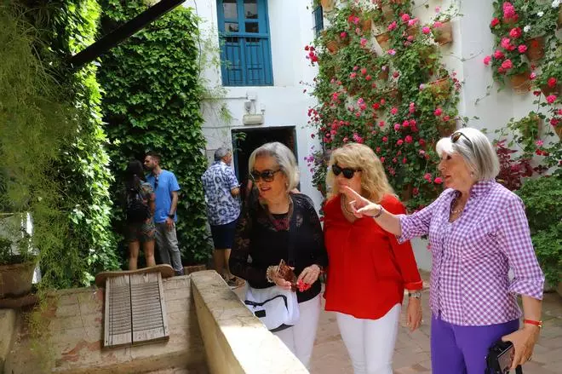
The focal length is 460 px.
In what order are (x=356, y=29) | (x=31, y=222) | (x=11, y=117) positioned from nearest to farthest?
1. (x=11, y=117)
2. (x=31, y=222)
3. (x=356, y=29)

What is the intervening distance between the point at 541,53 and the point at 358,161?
3.31 m

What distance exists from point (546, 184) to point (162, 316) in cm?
370

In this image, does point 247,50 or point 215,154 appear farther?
point 247,50

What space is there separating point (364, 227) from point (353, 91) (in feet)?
15.3

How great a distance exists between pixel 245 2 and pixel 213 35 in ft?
4.72

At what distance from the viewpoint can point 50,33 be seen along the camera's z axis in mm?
2453

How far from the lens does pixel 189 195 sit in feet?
23.1

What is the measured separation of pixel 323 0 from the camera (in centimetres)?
721

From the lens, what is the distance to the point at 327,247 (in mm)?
2547

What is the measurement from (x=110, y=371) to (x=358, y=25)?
562cm

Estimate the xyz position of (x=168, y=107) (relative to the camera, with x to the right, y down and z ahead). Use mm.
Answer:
(-1738, -1220, 7023)

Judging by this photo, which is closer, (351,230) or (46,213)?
(46,213)

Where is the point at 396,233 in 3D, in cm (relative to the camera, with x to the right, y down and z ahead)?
(58, 23, 228)

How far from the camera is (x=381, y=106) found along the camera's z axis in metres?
6.11

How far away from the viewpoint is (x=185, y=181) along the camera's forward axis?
7.05 meters

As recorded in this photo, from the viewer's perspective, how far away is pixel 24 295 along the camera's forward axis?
102 inches

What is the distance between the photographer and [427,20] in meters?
5.50

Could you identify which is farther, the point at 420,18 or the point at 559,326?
the point at 420,18

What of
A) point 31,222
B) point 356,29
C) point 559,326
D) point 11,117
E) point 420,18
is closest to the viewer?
point 11,117

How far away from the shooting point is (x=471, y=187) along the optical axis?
1.98m

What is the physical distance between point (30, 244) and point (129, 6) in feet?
17.9

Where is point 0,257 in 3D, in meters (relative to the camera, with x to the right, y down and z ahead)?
(-1.46, 0.37, 2.38)
